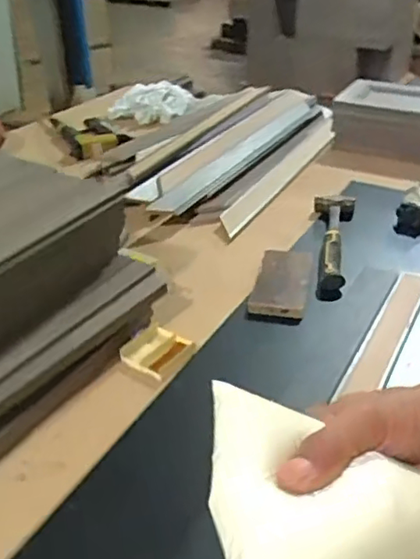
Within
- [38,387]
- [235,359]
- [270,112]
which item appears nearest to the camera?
[38,387]

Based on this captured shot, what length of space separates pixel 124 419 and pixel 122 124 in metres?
0.980

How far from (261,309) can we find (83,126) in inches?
34.20

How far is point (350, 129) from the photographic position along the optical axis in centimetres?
129.2

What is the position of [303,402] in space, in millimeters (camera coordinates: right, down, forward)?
(103, 135, 646)

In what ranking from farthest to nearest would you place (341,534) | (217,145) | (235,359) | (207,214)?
(217,145), (207,214), (235,359), (341,534)

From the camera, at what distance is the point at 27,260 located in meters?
0.628

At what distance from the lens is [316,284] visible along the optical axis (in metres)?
0.844

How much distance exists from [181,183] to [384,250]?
373mm

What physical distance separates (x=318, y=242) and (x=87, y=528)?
0.581 meters

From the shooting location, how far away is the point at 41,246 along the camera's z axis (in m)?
0.642

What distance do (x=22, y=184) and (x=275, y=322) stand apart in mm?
374

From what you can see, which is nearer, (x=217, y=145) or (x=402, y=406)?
(x=402, y=406)

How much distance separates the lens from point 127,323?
0.723 metres

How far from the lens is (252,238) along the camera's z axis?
39.94 inches

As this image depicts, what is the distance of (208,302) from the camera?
845mm

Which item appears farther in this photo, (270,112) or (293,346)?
(270,112)

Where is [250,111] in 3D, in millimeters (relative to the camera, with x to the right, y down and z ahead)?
(96, -393, 1369)

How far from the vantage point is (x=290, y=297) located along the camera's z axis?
81.8cm

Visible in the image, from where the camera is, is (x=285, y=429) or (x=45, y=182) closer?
(x=285, y=429)

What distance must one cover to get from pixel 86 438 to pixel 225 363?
181mm

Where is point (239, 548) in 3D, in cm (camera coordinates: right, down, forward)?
(1.3, 11.9, 26.1)

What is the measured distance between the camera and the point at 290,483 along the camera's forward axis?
0.934ft
